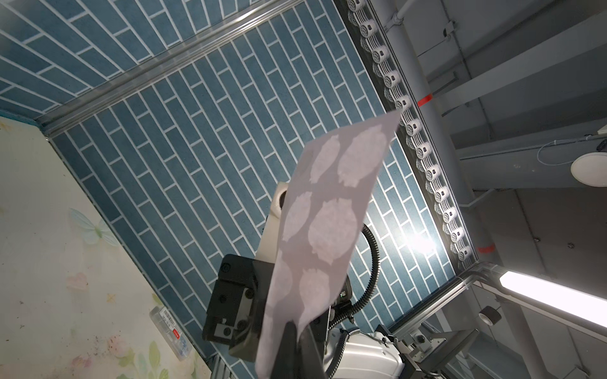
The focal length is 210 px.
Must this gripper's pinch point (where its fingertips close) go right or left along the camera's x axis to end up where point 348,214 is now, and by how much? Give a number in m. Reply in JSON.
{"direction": "right", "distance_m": 0.020}

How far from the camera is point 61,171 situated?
475 mm

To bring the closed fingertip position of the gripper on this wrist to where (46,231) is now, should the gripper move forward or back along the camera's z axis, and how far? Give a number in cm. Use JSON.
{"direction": "forward", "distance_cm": 28.0}

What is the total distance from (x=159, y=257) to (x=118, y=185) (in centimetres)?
21.0

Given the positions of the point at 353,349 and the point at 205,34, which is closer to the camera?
the point at 353,349

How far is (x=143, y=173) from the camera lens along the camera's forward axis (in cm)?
57.5

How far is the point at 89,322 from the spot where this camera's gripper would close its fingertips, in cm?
46.3

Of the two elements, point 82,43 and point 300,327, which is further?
point 82,43

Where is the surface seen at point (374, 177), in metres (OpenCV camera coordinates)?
(0.028, -0.009, 0.078)

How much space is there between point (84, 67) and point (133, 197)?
0.286 meters

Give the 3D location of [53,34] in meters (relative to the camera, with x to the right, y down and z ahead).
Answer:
(-0.423, -0.277, 0.372)

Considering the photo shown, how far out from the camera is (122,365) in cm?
37.3

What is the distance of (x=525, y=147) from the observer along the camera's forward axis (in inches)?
70.24

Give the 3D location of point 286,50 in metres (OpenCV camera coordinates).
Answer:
(-0.031, -0.426, 0.631)

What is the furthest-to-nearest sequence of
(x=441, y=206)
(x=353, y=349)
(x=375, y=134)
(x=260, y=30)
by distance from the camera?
(x=441, y=206)
(x=260, y=30)
(x=353, y=349)
(x=375, y=134)

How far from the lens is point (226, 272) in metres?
0.171

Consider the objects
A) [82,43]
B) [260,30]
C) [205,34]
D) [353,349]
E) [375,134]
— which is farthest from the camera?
[260,30]

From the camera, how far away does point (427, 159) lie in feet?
2.355

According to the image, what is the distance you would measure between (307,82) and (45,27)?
54.1 centimetres

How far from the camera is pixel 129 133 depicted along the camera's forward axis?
1.848ft

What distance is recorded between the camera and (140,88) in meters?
0.557

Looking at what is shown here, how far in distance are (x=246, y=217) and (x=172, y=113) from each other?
1.099ft

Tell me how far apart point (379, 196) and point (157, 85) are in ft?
2.347

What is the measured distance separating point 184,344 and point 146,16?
2.303 ft

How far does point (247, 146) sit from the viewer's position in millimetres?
622

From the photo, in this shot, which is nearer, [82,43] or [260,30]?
[82,43]

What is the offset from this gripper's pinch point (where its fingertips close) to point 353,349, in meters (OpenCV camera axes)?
(0.086, 0.156, 0.225)
